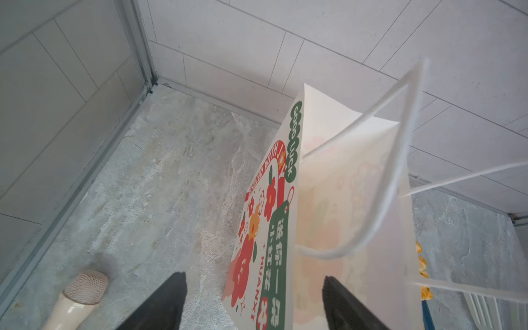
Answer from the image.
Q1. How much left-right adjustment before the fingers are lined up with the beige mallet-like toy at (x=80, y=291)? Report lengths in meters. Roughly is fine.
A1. 0.24 to the left

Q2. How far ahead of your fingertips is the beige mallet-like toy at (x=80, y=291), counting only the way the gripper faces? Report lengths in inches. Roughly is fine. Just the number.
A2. 4

